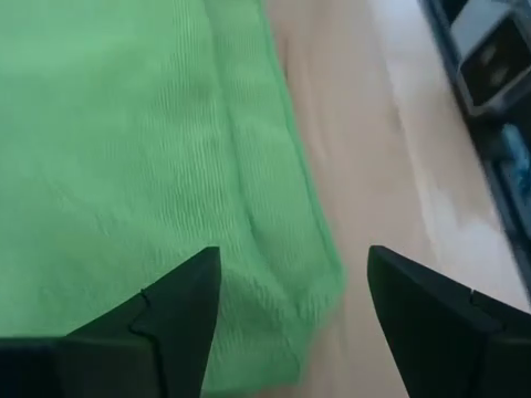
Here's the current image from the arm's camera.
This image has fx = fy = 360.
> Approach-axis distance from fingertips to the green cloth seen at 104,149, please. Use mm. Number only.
51
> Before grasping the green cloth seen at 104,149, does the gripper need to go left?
yep
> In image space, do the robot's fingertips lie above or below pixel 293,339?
above
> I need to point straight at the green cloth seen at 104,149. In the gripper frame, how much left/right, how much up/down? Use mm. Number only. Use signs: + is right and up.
[-77, 25]
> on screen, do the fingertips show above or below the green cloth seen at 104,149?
below
